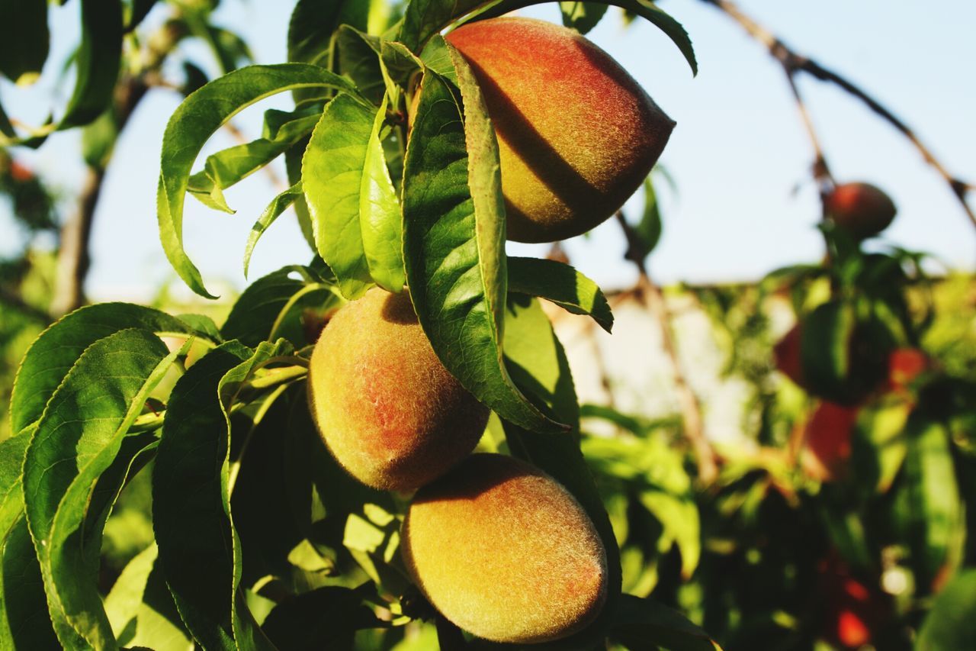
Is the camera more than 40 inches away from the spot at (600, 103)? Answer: no
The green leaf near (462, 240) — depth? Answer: 13.7 inches
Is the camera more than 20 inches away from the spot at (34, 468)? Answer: no
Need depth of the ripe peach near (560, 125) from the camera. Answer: 14.2 inches
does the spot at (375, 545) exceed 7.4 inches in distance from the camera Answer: yes
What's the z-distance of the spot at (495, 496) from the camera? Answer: 14.7 inches
